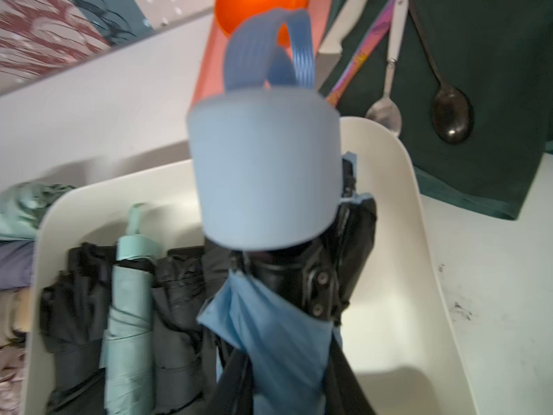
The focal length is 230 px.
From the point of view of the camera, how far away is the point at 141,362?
0.215 metres

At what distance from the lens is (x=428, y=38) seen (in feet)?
0.822

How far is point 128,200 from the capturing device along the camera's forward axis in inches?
11.27

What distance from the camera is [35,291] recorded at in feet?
0.775

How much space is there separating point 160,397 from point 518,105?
41.6cm

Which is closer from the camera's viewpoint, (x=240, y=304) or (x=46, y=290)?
(x=240, y=304)

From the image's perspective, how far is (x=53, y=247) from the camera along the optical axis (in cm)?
25.6

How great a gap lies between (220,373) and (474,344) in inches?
9.72

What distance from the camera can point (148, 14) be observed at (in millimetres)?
393

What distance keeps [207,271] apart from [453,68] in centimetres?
31.7

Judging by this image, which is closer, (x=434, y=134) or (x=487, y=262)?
(x=487, y=262)

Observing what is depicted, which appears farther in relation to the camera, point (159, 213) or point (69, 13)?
point (69, 13)

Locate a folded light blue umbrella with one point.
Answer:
(263, 172)

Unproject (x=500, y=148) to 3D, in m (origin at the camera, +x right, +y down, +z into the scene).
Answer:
(0.214, -0.052, 0.212)

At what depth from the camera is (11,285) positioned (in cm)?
29.3

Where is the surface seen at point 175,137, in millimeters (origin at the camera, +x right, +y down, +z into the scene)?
(-141, -91, 328)

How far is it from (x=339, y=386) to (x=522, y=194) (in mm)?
244

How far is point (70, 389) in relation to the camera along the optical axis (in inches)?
8.49
